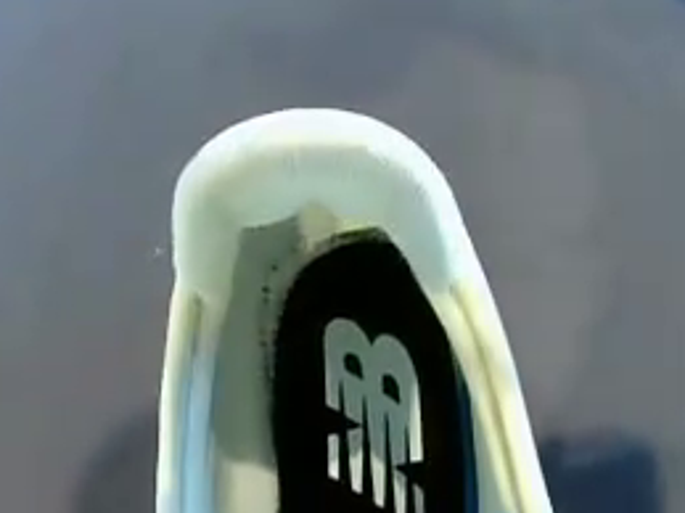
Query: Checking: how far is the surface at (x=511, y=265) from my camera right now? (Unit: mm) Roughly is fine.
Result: 199
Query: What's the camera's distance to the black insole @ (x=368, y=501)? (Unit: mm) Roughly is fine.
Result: 127
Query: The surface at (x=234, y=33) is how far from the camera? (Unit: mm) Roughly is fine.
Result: 229
